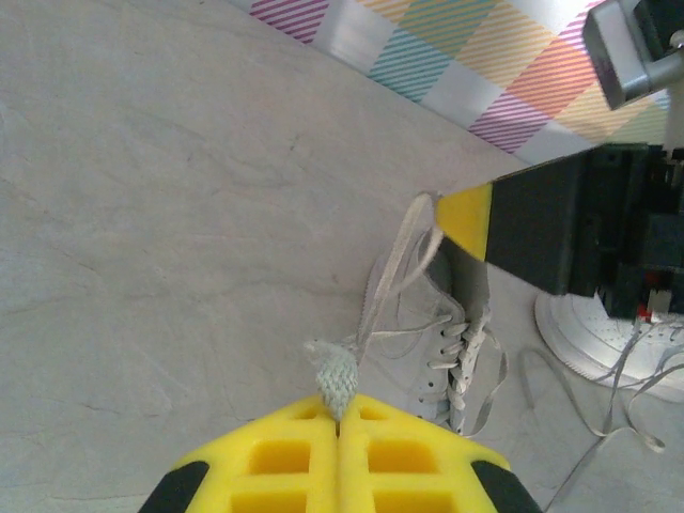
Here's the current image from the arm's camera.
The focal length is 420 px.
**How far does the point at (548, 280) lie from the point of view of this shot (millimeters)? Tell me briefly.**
From where the picture was taken, the point at (548, 280) is about 172 mm away.

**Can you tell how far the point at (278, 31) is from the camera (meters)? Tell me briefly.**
The point at (278, 31) lies at roughly 0.545 m from the camera.

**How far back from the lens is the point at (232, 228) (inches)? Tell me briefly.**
Looking through the camera, the point at (232, 228) is about 15.2 in away.

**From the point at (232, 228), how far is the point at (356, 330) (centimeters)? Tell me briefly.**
The distance from the point at (232, 228) to the point at (356, 330) is 14.9 cm.

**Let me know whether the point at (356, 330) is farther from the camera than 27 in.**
No.

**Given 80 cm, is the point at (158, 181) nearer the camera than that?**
Yes.

